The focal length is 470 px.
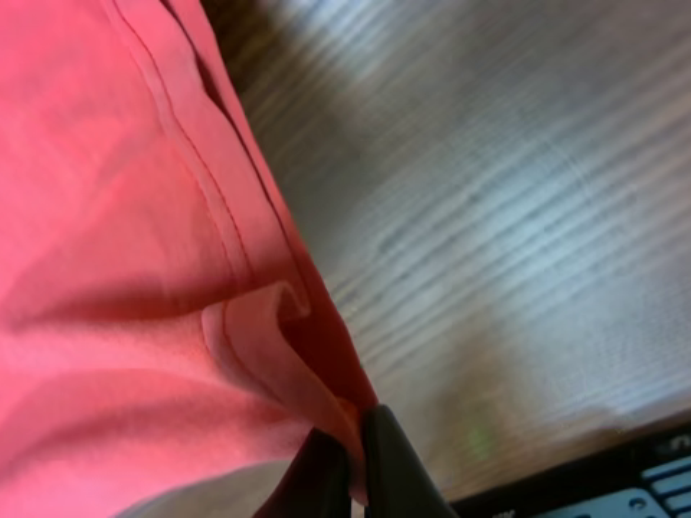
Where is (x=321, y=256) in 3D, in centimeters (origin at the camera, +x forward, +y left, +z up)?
(22.6, 1.1, 0.1)

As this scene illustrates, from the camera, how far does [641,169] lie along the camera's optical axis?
185 mm

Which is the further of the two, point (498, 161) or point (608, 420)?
point (608, 420)

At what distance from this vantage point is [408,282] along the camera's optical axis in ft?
0.753

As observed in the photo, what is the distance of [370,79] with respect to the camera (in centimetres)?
17.9

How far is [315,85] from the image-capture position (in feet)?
0.598

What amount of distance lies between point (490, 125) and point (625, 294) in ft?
0.360

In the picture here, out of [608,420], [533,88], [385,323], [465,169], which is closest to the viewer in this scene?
[533,88]

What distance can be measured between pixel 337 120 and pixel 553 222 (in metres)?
0.104

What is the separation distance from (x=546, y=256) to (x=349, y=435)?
0.539 ft

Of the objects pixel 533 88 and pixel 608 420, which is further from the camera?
pixel 608 420

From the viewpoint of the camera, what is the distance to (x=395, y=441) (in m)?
0.074

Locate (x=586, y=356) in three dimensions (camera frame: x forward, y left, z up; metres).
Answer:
(0.243, -0.127, -0.051)

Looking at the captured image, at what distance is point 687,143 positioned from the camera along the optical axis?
178mm

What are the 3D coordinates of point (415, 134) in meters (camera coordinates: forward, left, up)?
(0.188, -0.028, 0.050)

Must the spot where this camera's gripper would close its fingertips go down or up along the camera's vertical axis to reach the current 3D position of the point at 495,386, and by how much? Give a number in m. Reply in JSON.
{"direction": "down", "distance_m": 0.038}

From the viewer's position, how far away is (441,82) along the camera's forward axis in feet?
0.578

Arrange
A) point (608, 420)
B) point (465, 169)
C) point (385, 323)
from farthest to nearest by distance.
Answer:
point (608, 420) → point (385, 323) → point (465, 169)

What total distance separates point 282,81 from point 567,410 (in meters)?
0.236

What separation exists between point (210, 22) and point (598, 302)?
21.1 centimetres

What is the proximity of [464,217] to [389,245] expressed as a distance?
36 millimetres

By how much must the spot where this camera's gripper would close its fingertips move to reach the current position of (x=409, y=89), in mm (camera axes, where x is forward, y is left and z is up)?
(84, -23, 100)

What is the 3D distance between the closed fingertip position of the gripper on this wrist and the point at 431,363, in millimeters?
171

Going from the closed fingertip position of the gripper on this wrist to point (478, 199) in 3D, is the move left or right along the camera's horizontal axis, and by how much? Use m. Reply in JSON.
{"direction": "right", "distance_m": 0.056}

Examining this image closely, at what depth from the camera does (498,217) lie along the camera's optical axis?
0.205 meters

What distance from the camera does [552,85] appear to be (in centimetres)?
17.2

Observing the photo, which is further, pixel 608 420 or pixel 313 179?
pixel 608 420
